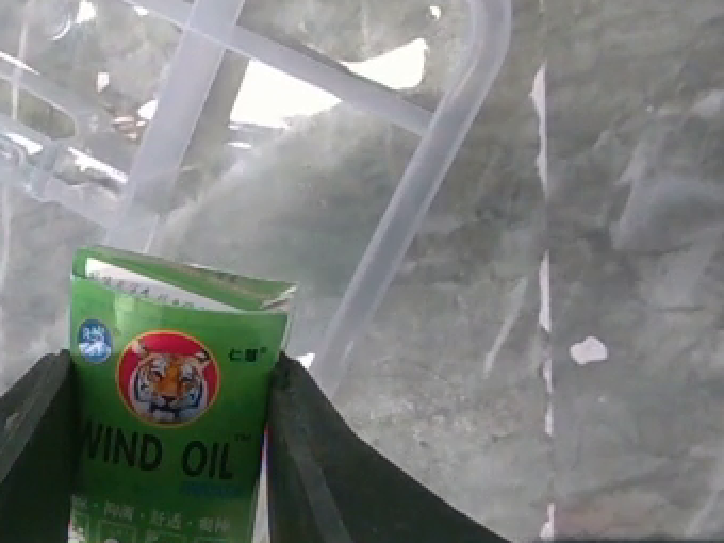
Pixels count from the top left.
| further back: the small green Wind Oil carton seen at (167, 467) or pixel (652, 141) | Pixel (652, 141). |
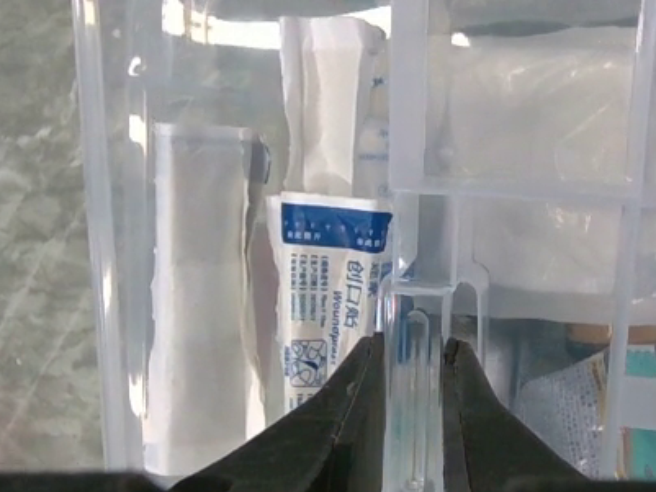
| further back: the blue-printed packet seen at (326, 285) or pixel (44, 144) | Pixel (44, 144). |
